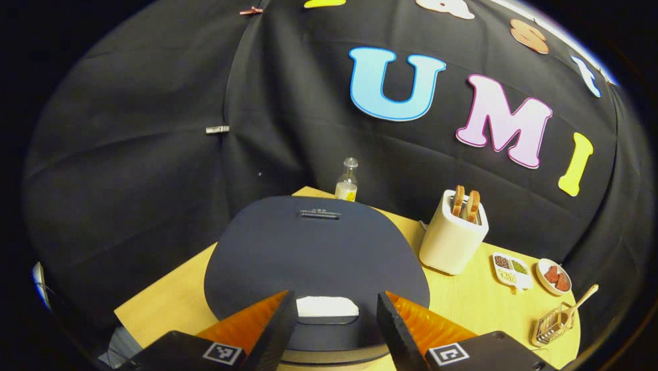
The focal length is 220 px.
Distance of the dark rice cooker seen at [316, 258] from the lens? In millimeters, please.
205 mm
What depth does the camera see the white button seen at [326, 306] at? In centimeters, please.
14.6 cm
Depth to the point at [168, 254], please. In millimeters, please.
677 mm
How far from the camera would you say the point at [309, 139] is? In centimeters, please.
80.0 cm
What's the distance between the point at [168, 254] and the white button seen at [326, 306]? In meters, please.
0.898 m
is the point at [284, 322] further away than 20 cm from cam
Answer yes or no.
no
